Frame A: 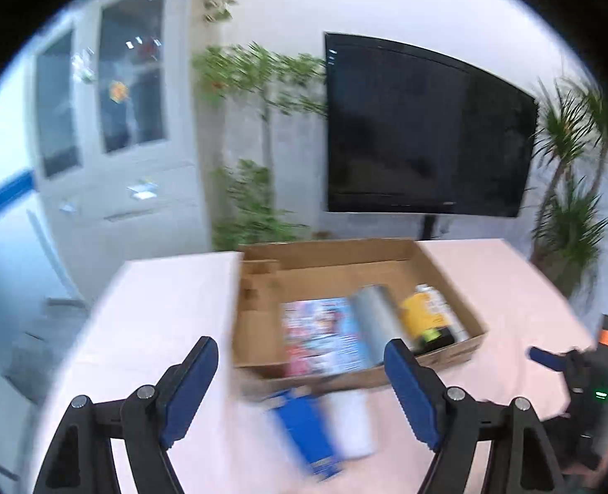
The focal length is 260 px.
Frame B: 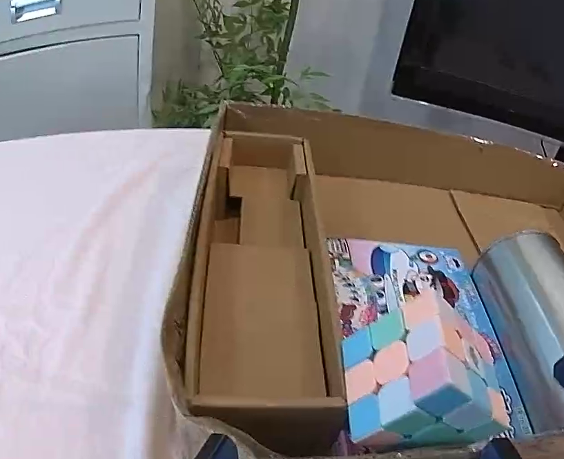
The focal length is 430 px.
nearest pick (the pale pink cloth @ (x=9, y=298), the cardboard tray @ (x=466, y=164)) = the pale pink cloth
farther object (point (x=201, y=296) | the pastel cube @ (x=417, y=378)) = point (x=201, y=296)
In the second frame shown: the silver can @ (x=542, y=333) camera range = 25.7 cm
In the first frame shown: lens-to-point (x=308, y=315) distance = 48.8 cm
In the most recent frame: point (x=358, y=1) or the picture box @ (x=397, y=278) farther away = point (x=358, y=1)
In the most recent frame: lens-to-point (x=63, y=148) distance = 55.4 cm
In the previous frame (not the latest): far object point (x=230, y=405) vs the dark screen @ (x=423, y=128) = the dark screen @ (x=423, y=128)
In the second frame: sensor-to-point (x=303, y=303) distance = 26.6 cm
